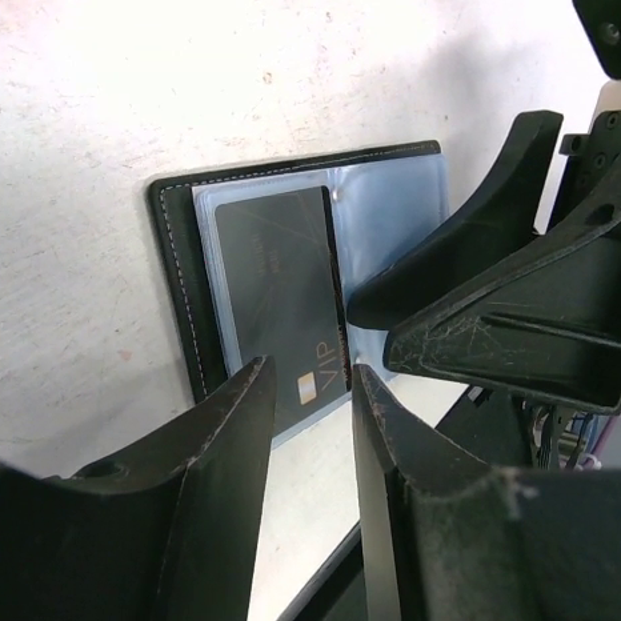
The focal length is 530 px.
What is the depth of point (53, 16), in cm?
13.8
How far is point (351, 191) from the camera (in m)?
0.215
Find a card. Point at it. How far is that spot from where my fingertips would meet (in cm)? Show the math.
Where the fingertips would meet: at (311, 372), depth ≈ 14.9 cm
Card: at (276, 239), depth ≈ 18.5 cm
Ahead = object depth − fingertip depth = 18.5 − 14.9 = 3.6 cm
Right of the fingertips ≈ -1.4 cm
Down from the fingertips ≈ -4.3 cm
Distance = √(ahead² + right² + down²) = √(3.6² + (-1.4)² + (-4.3)²) = 5.8 cm
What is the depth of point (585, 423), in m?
0.441
